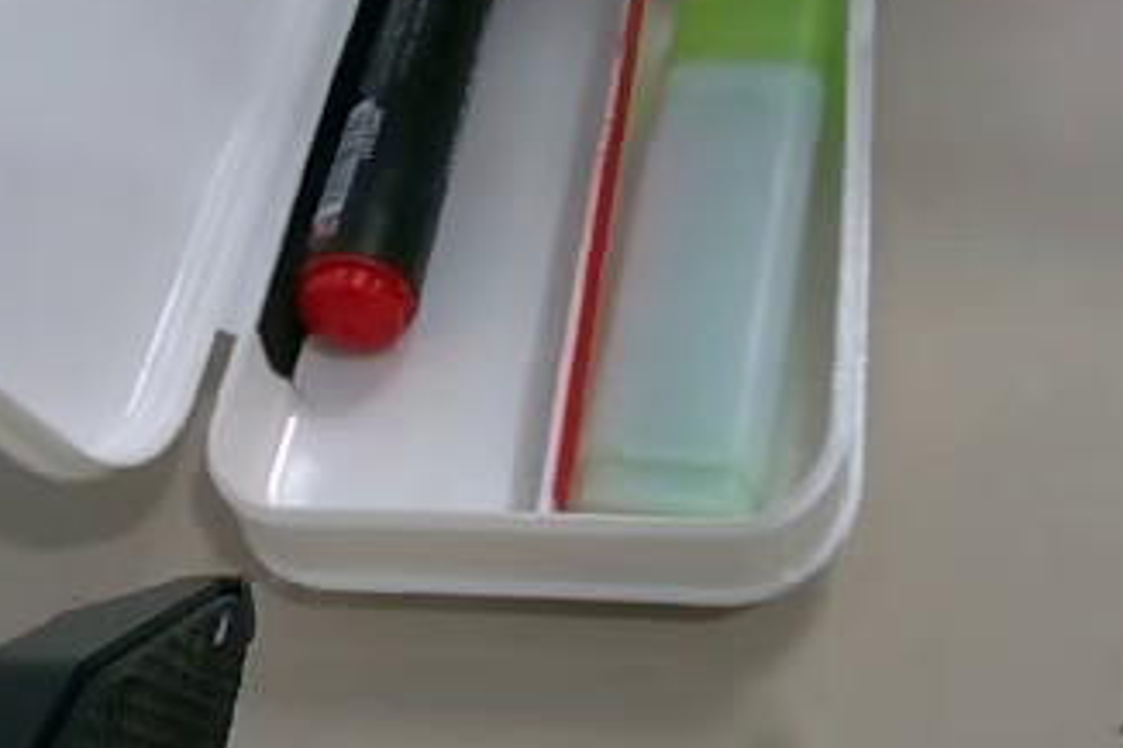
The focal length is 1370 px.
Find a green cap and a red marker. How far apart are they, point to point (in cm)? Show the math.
Green cap: at (766, 1), depth ≈ 22.2 cm
Red marker: at (373, 232), depth ≈ 20.7 cm
Gap across the image ≈ 7.4 cm
Depth gap = 22.2 - 20.7 = 1.5 cm
Distance = sqrt(gap across the image^2 + depth gap^2) = sqrt(7.4^2 + 1.5^2) = 7.6 cm
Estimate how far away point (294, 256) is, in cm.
21.4
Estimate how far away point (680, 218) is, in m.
0.202
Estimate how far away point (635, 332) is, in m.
0.193
